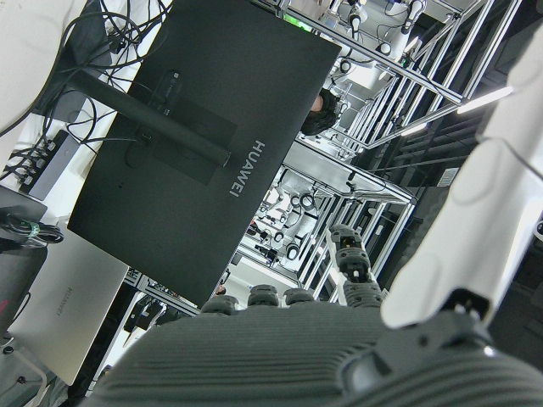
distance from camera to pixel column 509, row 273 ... 7.4cm
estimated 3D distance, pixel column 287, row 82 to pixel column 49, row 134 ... 45.5cm
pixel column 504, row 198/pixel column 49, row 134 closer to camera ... pixel column 504, row 198
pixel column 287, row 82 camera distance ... 68.7cm
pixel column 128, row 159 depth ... 72.5cm
